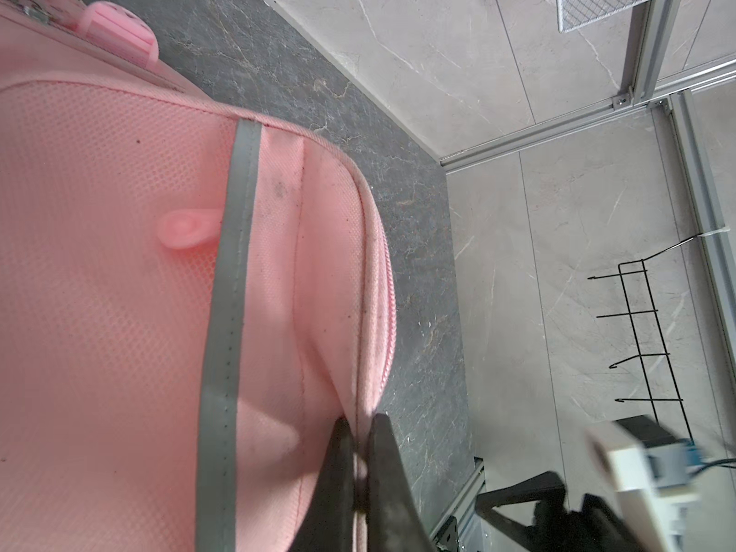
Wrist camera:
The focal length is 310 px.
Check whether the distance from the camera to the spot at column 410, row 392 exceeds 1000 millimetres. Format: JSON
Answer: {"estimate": false}
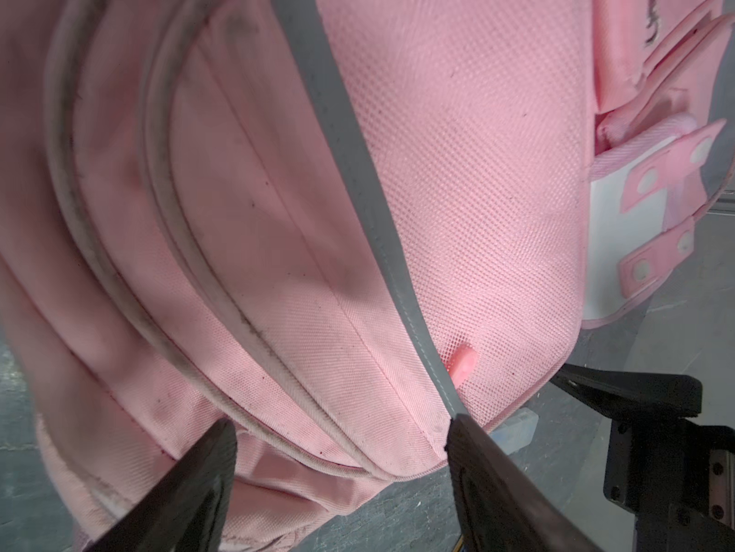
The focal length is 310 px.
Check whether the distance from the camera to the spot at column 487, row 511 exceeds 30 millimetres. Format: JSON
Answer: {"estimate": true}
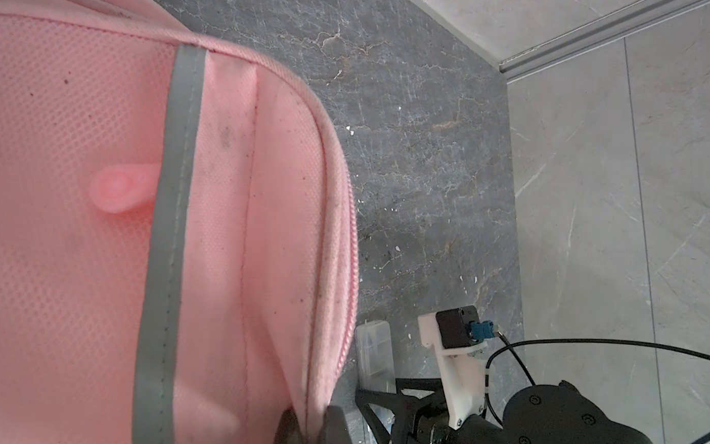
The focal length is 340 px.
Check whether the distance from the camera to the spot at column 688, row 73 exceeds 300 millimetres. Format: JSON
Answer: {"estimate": true}
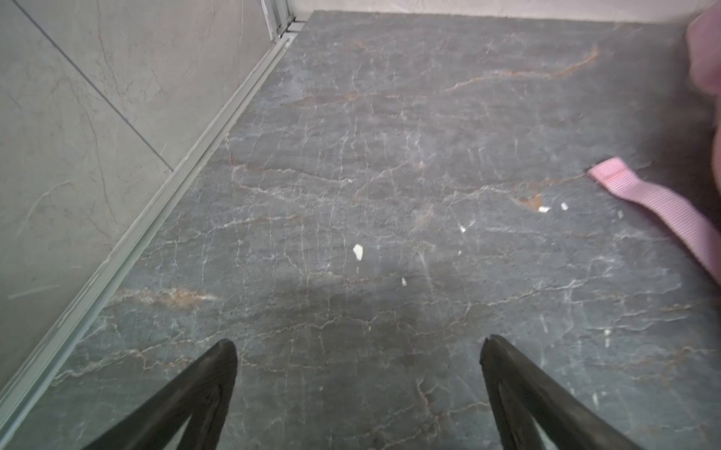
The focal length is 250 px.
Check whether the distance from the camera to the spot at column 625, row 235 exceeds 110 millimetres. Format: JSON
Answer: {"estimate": true}
